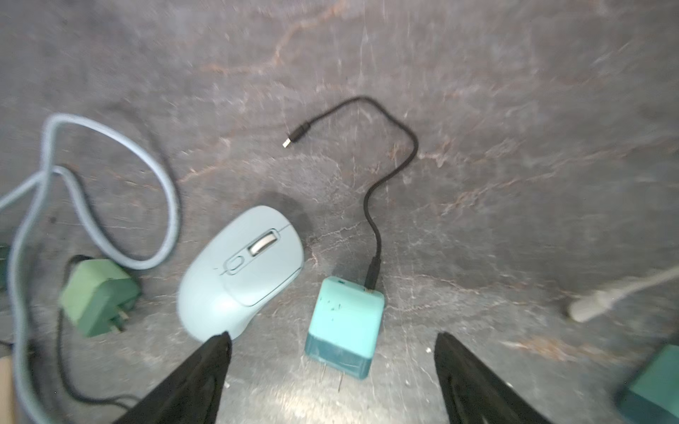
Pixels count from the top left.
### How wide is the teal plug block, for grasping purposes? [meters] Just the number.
0.041

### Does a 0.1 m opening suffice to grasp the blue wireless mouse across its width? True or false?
True

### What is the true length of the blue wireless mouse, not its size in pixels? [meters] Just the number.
0.099

